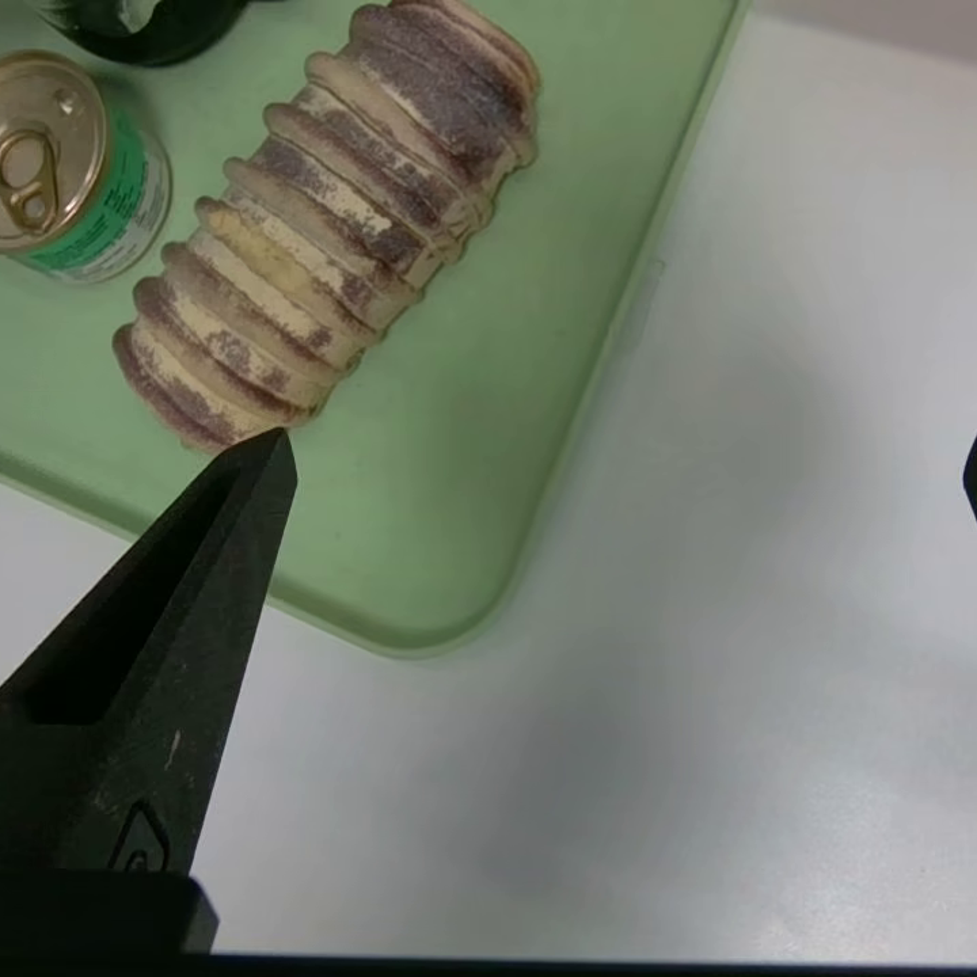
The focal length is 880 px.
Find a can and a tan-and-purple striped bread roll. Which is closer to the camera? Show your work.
Can: pixel (46, 171), depth ≈ 27.1 cm
Tan-and-purple striped bread roll: pixel (354, 205), depth ≈ 24.5 cm
Depths: 24.5 < 27.1
Answer: tan-and-purple striped bread roll
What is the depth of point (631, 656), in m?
0.255
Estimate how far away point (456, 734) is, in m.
0.262
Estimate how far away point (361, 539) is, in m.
0.274
